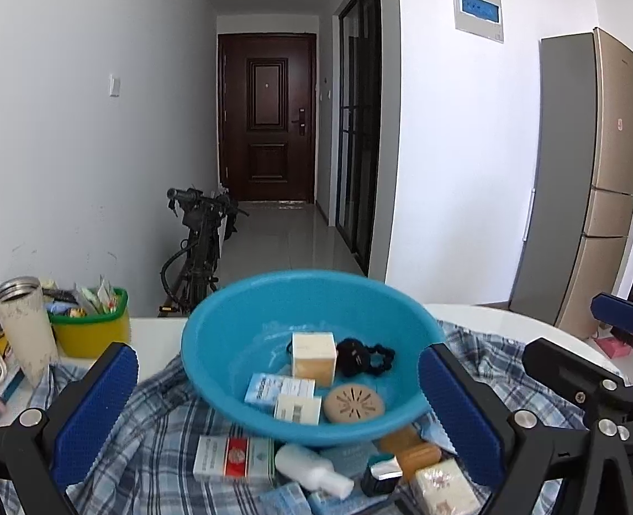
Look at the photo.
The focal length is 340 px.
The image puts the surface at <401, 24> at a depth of 4.4 feet.
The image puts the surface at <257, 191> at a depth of 14.0 feet.
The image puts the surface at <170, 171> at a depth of 6.5 feet.
